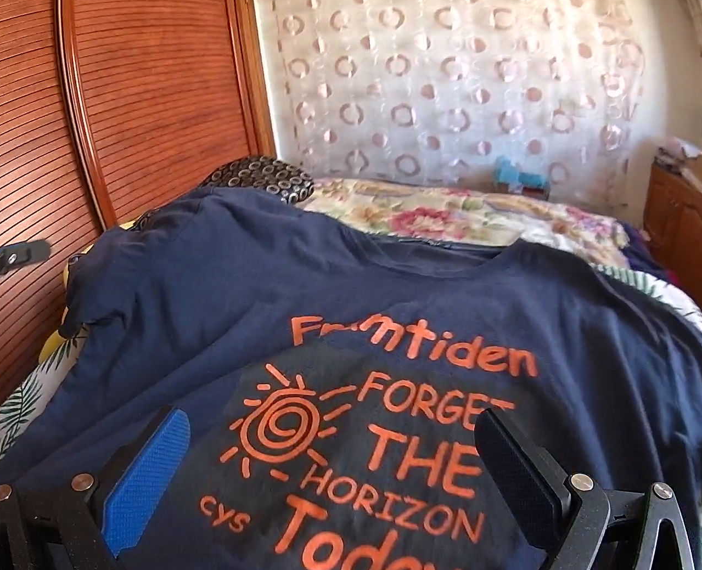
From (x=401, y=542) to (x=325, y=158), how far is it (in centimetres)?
216.8

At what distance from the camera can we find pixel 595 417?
0.448ft

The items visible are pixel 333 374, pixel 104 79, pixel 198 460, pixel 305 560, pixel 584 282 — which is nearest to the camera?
pixel 305 560

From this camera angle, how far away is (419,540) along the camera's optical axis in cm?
11.0

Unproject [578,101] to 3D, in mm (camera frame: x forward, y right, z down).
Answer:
(1338, 1222, -1007)

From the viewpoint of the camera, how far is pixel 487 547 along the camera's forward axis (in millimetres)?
99

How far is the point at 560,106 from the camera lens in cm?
140.6

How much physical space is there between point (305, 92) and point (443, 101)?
821mm

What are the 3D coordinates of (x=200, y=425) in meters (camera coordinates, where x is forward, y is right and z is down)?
(0.172, -0.087, 0.080)

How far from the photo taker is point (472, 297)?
9.81 inches

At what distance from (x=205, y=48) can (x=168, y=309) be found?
1.044 metres

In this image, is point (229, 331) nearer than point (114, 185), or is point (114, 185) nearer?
point (229, 331)

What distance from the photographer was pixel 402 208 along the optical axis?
111.4cm

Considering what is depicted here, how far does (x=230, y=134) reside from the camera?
3.527 ft

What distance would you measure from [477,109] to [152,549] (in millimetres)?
2020

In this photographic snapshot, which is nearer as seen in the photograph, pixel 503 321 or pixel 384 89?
pixel 503 321

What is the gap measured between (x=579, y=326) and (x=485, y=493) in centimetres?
13.8

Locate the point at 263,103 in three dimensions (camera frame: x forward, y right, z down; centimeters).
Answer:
(190.9, -53.3, -116.4)

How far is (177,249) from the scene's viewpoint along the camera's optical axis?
0.921 ft

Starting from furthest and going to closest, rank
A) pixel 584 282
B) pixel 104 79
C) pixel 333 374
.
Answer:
pixel 104 79 > pixel 584 282 > pixel 333 374

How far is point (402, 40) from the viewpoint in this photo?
153.0cm

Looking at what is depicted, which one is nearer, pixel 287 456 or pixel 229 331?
pixel 287 456
